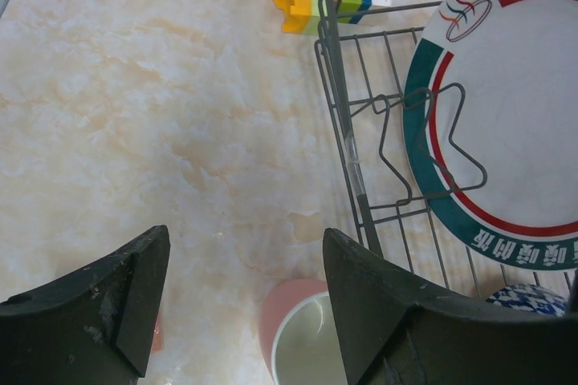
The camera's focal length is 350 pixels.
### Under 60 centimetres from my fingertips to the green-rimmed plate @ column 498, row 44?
yes

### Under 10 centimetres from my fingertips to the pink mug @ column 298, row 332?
no

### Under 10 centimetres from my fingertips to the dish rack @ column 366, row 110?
no

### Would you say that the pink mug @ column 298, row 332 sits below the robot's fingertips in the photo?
yes

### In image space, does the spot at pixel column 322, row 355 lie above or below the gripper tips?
below

